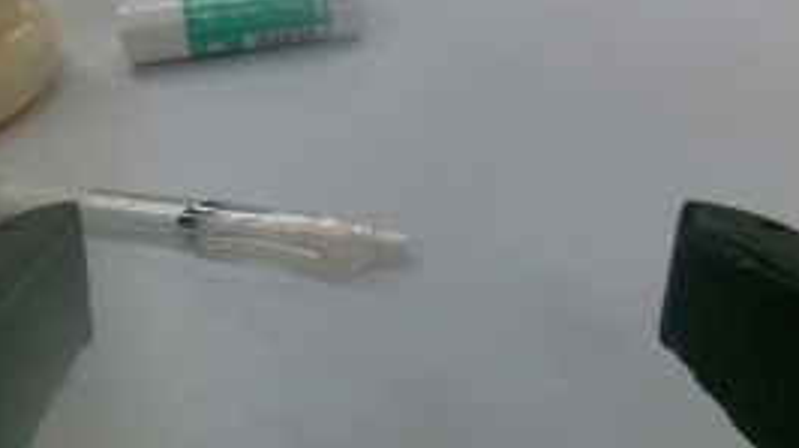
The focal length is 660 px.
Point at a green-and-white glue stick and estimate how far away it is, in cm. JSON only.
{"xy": [241, 16], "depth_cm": 25.3}
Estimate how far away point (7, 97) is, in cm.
22.8
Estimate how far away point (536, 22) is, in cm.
27.0
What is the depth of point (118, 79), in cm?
25.9
